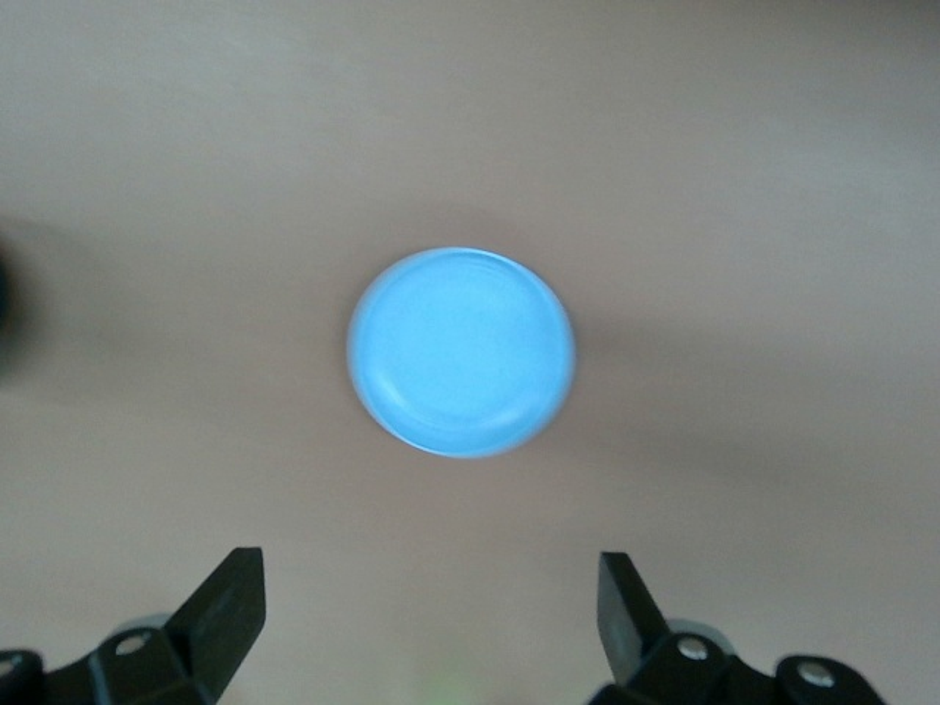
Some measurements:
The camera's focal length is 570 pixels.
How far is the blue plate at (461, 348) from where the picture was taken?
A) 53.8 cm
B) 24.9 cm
A
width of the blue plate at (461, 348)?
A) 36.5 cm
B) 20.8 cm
B
